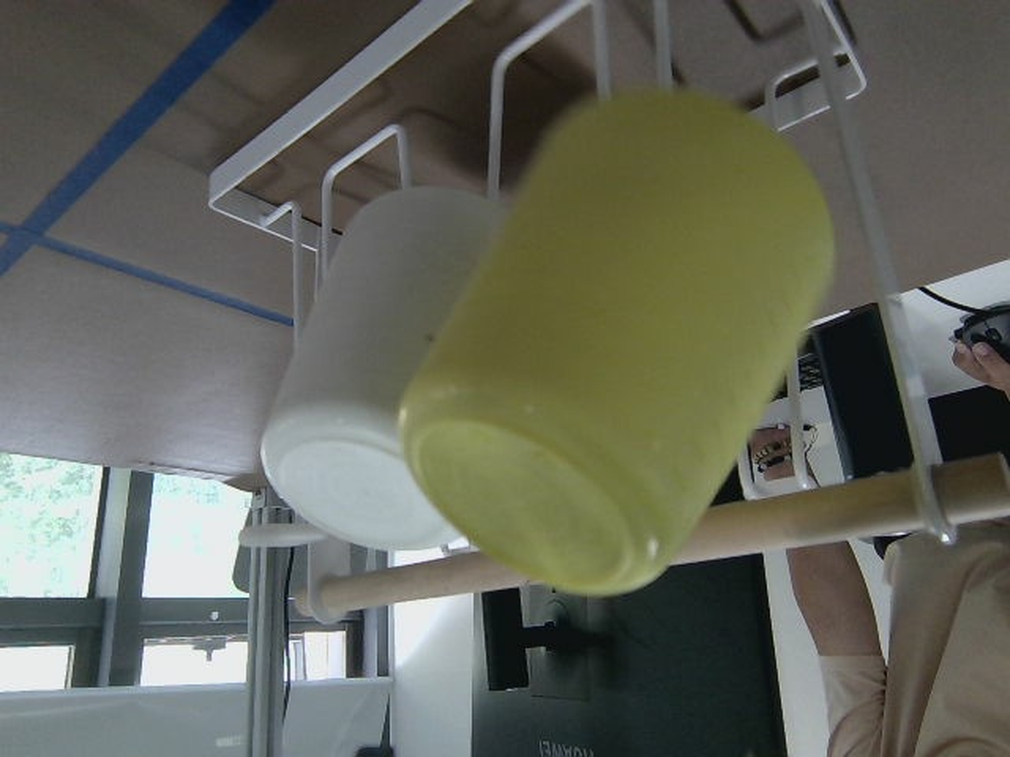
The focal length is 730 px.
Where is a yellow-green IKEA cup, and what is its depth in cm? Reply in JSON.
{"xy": [597, 377], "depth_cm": 12.5}
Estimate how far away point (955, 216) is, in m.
0.377
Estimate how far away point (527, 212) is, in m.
0.152
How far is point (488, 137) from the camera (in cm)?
29.3
